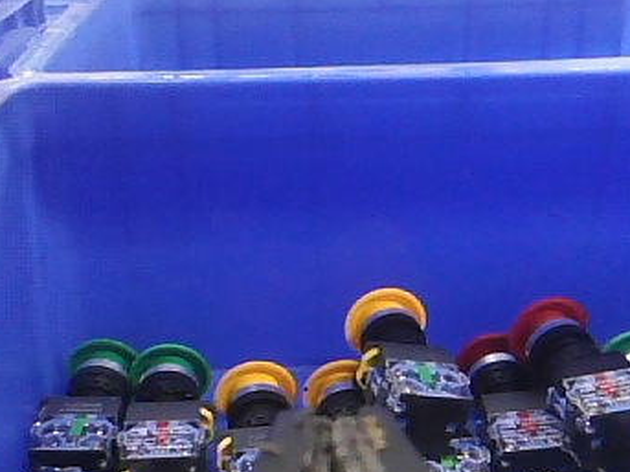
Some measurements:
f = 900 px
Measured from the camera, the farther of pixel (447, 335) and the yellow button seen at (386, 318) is pixel (447, 335).
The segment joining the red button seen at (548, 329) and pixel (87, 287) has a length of 8.8 inches.
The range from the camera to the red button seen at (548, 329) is 16.1 inches.
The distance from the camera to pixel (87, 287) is 17.6 inches.
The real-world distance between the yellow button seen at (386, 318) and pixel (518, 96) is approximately 4.7 inches.
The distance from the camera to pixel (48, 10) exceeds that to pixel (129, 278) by 10.0 inches.
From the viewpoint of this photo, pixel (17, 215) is 15.7 inches away.
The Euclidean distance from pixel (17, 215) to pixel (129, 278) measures 2.7 inches.
